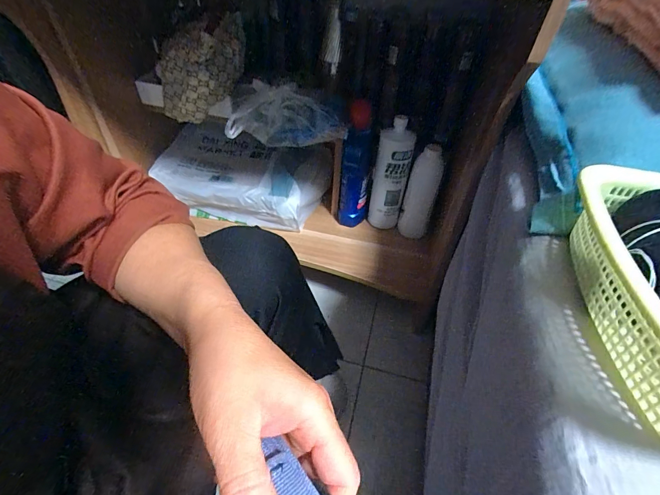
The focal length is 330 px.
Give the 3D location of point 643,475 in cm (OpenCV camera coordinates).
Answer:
(16.2, 11.8, 17.2)

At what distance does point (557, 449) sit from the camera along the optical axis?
0.192 m

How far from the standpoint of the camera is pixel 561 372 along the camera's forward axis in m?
0.218

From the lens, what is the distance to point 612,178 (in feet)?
0.857

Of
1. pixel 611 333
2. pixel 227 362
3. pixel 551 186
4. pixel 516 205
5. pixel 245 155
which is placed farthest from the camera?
pixel 245 155

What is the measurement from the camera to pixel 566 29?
0.462 meters

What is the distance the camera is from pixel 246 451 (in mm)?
148

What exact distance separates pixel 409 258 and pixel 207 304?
607 millimetres

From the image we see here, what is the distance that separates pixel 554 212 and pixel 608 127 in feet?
0.305

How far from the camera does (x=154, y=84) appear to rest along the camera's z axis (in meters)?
0.718

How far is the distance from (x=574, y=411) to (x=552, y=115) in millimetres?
310

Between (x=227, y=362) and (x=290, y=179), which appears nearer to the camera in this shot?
(x=227, y=362)

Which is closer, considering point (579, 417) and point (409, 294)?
point (579, 417)

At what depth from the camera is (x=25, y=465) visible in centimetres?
19.2

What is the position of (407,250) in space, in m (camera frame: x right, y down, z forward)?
(0.179, 0.006, 0.770)

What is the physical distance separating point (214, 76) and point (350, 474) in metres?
0.691

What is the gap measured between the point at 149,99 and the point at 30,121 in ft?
2.162

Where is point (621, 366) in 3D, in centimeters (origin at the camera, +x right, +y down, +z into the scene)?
(17.6, 7.2, 20.1)

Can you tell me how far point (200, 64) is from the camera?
0.611 m

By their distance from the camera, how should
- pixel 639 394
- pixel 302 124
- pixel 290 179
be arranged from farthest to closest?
1. pixel 290 179
2. pixel 302 124
3. pixel 639 394

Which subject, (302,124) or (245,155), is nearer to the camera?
(302,124)

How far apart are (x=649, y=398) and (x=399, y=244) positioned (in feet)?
2.004

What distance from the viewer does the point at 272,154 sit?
2.856 ft
